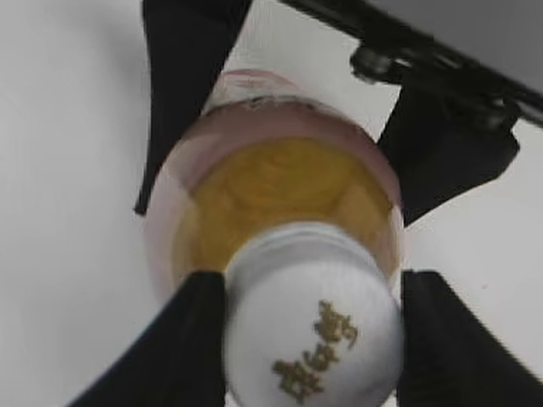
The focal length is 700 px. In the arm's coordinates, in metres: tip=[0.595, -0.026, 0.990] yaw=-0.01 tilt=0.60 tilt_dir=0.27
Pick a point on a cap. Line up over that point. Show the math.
Cap: pixel (315, 345)
Where the gripper would land: (315, 330)
Offset right in the image ~ -0.009 m
Offset up in the image ~ 0.006 m, after correcting for the viewing angle (in raw pixels, the point is below the landing spot)
Image right, in the arm's axes = (cos(yaw), sin(yaw)) = (cos(-0.01), sin(-0.01)) = (1.000, -0.010)
Image up, in the arm's axes = (-sin(yaw), cos(yaw)) = (0.010, 1.000)
Move = offset right * image right + offset up * image up = -0.009 * (1.000, -0.010) + 0.006 * (0.010, 1.000) = (-0.009, 0.006) m
New position = tip + move = (0.595, -0.026) + (-0.009, 0.006) = (0.586, -0.020) m
Length of the move = sqrt((-0.009)**2 + 0.006**2) = 0.011 m
Lined up before moving (within 0.02 m)? 0.011 < 0.02, so yes
